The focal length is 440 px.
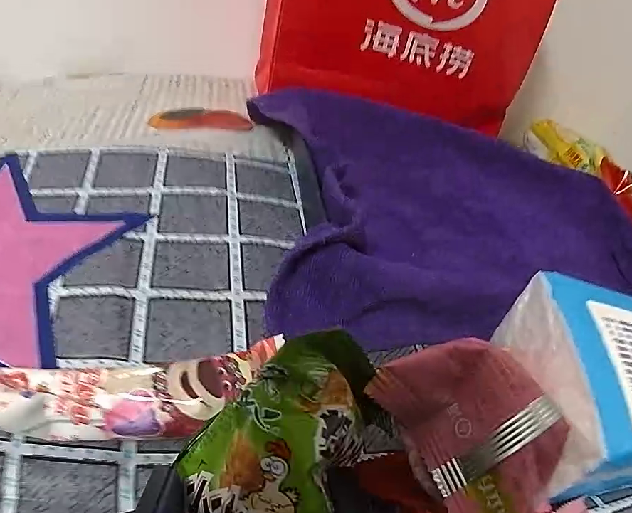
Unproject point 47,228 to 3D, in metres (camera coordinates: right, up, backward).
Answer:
(-0.137, 0.022, -0.198)

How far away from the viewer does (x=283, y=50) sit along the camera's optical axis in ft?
1.053

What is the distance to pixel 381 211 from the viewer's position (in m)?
0.272

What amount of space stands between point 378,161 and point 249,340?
190 mm

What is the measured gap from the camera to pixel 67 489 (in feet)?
0.360

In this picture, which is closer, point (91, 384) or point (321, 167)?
point (91, 384)

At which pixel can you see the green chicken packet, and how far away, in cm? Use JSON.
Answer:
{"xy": [267, 477], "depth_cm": 9.6}

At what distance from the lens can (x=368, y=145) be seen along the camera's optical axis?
32.2cm

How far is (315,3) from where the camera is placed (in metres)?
0.294

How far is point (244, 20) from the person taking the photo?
39.0cm

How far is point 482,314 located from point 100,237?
18.7cm

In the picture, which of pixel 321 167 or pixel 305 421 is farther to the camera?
pixel 321 167

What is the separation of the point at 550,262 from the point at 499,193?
78 mm

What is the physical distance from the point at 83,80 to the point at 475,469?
1.440 feet

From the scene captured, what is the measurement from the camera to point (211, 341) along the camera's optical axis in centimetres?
17.1

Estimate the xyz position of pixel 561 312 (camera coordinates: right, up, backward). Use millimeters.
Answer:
(101, -17, -159)

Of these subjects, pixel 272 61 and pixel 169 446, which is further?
pixel 272 61

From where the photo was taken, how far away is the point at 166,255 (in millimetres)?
202
